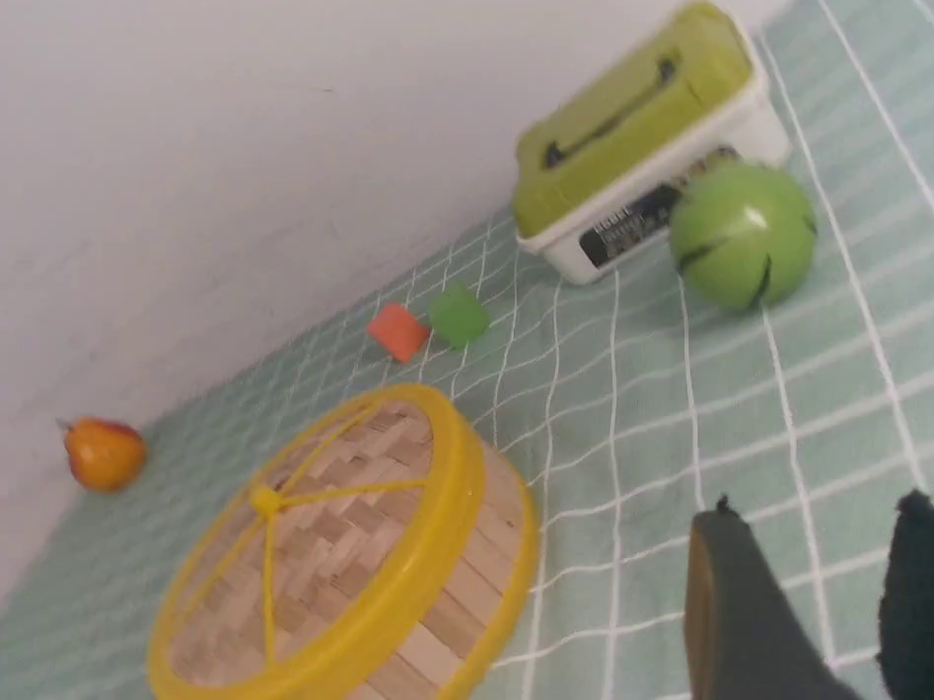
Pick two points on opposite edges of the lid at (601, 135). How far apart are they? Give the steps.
Physical size ~ 18.5 cm
Edges: (513, 206), (737, 29)
Apparent size = sqrt((737 - 513)**2 + (206 - 29)**2) = 285 px
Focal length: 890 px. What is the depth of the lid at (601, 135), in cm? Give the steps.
Depth = focal length * physical size / apparent size = 890 * 18.5 / 285 = 57.8 cm
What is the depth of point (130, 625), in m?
0.798
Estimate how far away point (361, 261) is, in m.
0.940
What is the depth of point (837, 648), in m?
0.348
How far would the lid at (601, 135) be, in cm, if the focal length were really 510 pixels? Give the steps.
Depth = focal length * physical size / apparent size = 510 * 18.5 / 285 = 33.1 cm
